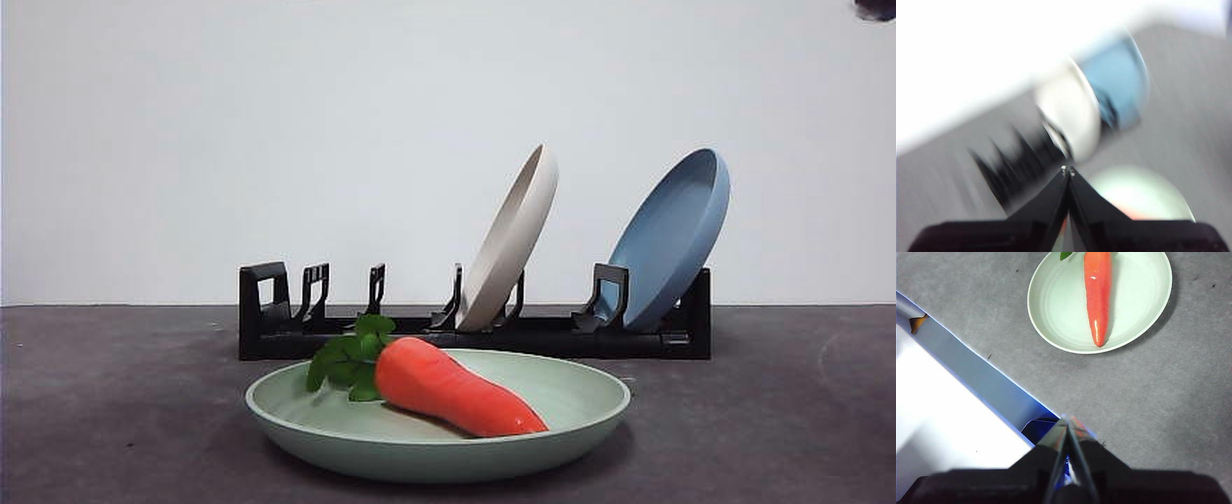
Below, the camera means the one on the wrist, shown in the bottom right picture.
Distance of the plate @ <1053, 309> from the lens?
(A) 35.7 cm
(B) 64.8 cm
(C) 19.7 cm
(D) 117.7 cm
(A)
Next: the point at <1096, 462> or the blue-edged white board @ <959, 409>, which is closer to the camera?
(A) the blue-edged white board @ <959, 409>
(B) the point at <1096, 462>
(B)
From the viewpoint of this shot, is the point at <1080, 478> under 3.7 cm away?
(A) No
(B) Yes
(A)
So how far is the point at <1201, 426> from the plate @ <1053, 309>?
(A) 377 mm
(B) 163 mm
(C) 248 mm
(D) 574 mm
(C)
